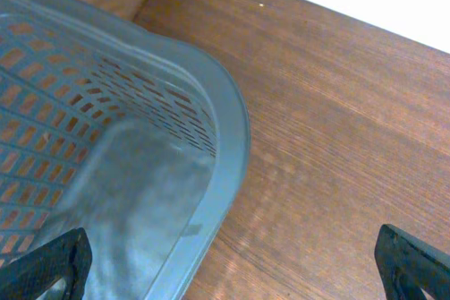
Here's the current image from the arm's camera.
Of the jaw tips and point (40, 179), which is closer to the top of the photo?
Point (40, 179) is nearer the top of the photo than the jaw tips.

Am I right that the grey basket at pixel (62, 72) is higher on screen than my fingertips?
Yes.

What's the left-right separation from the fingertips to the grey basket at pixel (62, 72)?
That's 21.0 centimeters left.

